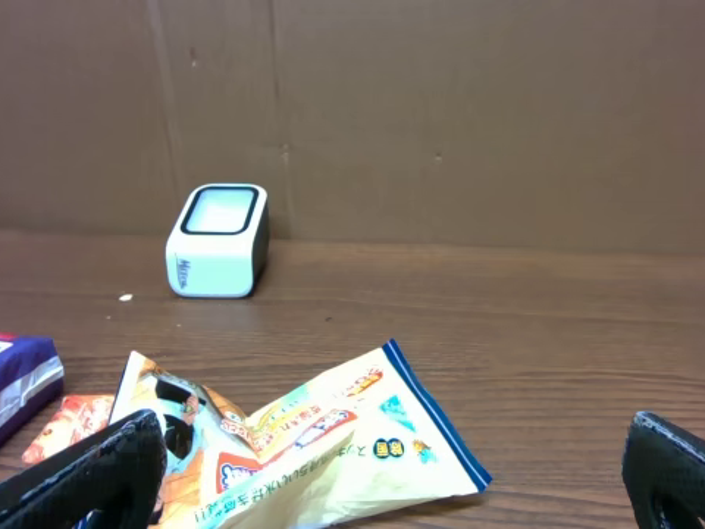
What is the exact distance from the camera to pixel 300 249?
0.626 m

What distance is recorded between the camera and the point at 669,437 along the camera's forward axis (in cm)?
7.6

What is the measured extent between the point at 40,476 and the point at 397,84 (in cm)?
55.0

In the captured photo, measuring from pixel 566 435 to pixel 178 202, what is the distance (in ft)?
1.802

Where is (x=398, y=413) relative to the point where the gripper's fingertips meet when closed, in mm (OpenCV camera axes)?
(22, 60, 206)

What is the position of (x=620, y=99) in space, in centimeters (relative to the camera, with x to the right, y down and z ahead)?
(30.9, -19.1, 52.3)

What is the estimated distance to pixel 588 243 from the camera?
602 millimetres

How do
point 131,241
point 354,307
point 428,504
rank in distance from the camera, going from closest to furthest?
point 428,504, point 354,307, point 131,241

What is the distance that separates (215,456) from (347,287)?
0.927 ft

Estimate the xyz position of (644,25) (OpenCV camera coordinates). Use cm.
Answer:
(31.6, -25.9, 48.8)

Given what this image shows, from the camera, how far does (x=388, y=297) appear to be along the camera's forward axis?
508 millimetres

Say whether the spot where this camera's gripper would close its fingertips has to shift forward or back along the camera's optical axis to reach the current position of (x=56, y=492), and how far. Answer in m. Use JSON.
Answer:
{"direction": "back", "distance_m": 0.025}

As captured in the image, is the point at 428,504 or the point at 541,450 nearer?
the point at 428,504

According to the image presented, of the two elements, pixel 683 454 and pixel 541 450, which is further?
pixel 541 450

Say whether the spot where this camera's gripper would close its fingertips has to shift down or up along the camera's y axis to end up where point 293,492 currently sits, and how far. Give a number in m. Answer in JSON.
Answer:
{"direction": "down", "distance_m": 0.082}

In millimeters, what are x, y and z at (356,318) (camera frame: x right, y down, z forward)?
(4, 53, 474)

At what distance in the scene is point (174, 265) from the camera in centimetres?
50.3

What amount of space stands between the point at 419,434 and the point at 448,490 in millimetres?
35

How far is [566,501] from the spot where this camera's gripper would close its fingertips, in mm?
247

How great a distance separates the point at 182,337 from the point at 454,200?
1.172ft

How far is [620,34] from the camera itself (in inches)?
19.51

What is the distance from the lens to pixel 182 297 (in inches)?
20.49

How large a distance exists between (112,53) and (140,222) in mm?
216

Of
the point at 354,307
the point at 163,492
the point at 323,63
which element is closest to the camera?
the point at 163,492

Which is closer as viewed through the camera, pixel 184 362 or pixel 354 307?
pixel 184 362

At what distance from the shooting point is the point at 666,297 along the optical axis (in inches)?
19.33

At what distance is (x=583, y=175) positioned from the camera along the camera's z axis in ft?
1.857
